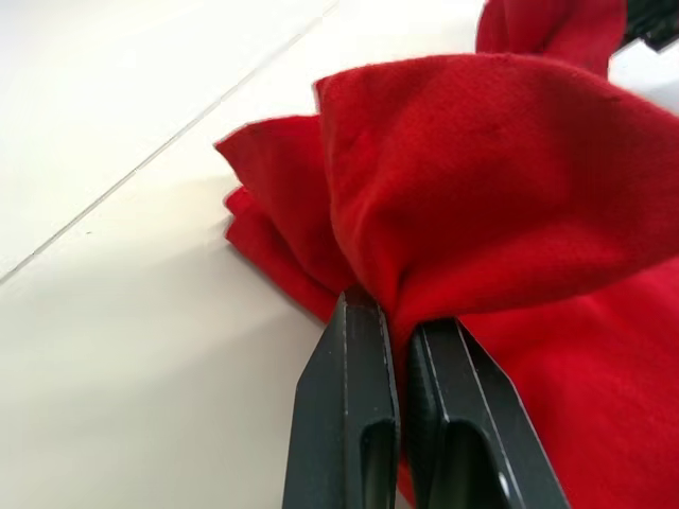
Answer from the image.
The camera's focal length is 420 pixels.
Operator: Please tell me the depth of the surface at x=334, y=222 as seen from the camera. Give it in centimeters. Just the number.
Robot: 8.2
Operator: Of the surface at x=290, y=464 and the surface at x=630, y=389, which sits deeper in the scene?
Robot: surface at x=630, y=389
Operator: Please tell me the depth of the surface at x=662, y=40 as seen from the camera. Give it in centimeters. Just the number.
Robot: 22.3
Operator: Of the surface at x=230, y=263 and the surface at x=503, y=150, is the latter farther from the camera?
Robot: nope
Operator: Could you estimate how far the surface at x=416, y=384 is from the camera? Give it in centimeters. Just the number.
Robot: 6.6
Operator: Between the surface at x=662, y=40 and the surface at x=230, y=263, what's the distance? Give it in centimeters. Just the number.
Robot: 25.5
Operator: how far is it the surface at x=334, y=222 to the surface at x=630, y=389
Give it in centimeters. Just the number.
Robot: 8.9
